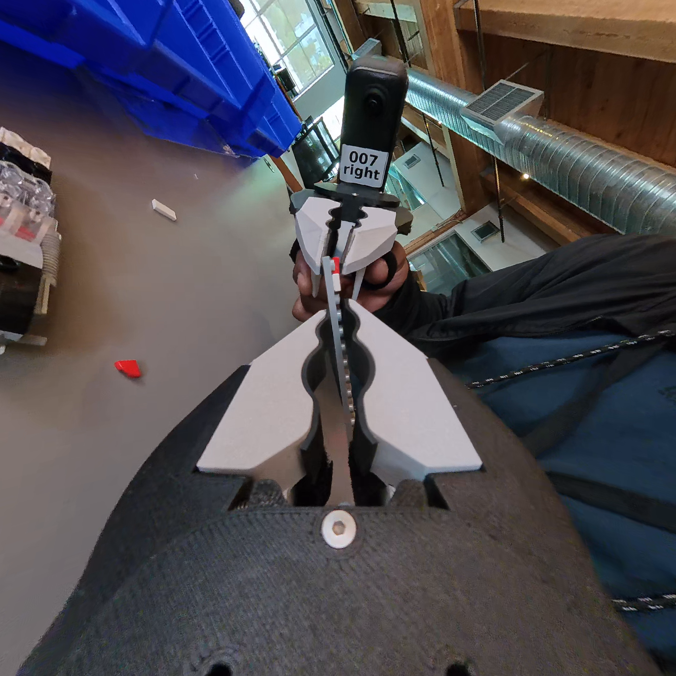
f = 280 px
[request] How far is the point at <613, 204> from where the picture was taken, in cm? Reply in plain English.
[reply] In camera coordinates, the point at <613, 204> has a depth of 212.6 centimetres.
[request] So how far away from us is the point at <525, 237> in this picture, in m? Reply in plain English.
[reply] The point at <525, 237> has a depth from the camera of 4.590 metres.
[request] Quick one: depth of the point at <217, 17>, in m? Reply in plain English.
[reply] Looking through the camera, the point at <217, 17> is about 0.345 metres away.
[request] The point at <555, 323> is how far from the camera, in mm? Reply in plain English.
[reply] The point at <555, 323> sits 283 millimetres from the camera.
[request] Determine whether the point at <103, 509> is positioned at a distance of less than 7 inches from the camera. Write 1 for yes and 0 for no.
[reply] 1
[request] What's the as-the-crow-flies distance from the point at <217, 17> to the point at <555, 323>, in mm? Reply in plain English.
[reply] The point at <217, 17> and the point at <555, 323> are 527 millimetres apart.
